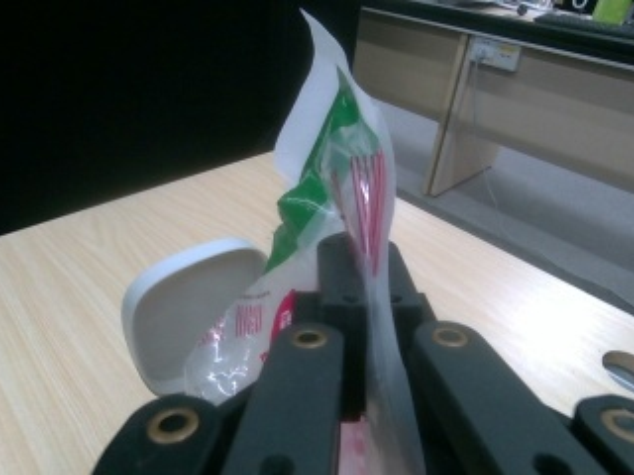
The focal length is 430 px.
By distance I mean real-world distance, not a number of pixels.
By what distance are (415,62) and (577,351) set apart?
1.614 m

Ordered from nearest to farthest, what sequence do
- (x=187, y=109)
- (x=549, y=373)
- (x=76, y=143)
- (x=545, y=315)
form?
(x=549, y=373) < (x=545, y=315) < (x=76, y=143) < (x=187, y=109)

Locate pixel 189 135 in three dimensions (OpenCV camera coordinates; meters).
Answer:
(-0.275, -0.220, 0.923)

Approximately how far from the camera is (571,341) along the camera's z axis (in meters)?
0.420

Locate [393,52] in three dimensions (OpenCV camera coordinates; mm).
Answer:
(324, -788, 1830)

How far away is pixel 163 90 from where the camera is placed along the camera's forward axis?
831 millimetres

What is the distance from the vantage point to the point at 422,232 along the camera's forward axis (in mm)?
554

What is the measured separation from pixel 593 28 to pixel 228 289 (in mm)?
1537

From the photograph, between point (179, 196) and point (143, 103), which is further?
point (143, 103)

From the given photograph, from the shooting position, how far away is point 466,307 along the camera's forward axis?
44.6 centimetres

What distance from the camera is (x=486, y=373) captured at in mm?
62

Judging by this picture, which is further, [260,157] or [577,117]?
[577,117]

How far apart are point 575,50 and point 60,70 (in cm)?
135.9

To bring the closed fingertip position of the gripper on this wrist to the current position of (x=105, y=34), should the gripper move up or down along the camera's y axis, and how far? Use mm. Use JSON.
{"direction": "up", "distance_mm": 345}

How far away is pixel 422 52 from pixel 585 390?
1.639 m

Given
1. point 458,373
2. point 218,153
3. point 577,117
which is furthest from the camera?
point 577,117

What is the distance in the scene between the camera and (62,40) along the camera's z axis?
668 millimetres

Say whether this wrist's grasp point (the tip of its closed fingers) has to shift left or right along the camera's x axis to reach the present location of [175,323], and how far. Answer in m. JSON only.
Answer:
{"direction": "left", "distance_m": 0.072}

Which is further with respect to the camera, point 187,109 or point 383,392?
point 187,109

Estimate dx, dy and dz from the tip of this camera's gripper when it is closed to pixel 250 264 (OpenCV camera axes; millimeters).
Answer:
(-40, 7, 98)

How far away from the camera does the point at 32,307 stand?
15.42 inches

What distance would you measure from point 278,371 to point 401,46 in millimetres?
1943

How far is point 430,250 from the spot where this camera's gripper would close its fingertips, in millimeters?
431

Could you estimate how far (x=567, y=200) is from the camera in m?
2.165

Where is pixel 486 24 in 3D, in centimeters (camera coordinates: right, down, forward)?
(57.8, -72.8, 146.8)

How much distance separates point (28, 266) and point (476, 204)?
193.5 cm

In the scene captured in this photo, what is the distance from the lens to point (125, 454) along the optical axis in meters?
0.050
